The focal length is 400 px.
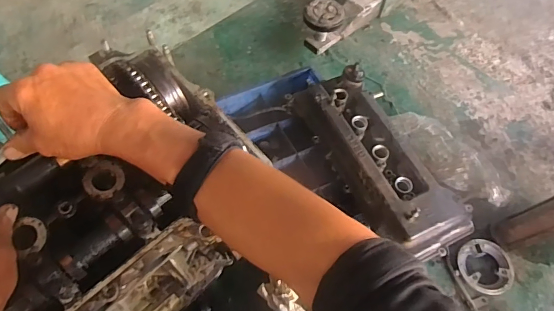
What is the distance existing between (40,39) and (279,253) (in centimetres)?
126.0

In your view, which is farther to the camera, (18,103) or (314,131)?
(314,131)

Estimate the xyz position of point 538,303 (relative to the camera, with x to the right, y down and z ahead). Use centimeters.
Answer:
(56.9, 32.3, 88.1)

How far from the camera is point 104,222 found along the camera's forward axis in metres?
0.387

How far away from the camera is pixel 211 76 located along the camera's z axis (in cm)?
115.2

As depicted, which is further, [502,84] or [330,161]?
[502,84]

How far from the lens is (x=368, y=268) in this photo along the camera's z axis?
23.5 centimetres

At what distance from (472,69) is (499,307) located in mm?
655

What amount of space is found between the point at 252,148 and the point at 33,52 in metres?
1.052

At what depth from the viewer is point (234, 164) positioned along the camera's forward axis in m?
0.295

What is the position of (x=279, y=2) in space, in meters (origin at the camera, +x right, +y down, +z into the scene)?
(0.009, -0.502, 1.323)

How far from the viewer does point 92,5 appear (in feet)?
4.215

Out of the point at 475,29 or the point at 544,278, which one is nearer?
the point at 544,278

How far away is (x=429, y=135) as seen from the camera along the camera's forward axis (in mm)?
1029

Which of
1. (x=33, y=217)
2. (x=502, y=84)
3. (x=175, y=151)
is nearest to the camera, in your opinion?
(x=175, y=151)

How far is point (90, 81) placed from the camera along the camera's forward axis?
14.05 inches

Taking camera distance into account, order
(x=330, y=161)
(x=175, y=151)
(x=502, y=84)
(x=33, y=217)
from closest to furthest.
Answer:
(x=175, y=151) < (x=33, y=217) < (x=330, y=161) < (x=502, y=84)

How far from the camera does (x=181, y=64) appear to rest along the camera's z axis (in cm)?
117.5

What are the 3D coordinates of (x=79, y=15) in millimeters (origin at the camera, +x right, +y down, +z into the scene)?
(-618, -438, 1266)

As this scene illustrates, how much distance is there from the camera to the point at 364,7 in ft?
3.973

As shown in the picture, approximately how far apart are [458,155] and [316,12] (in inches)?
20.20

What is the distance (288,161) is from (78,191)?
59.8 centimetres

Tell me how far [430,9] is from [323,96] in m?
0.656
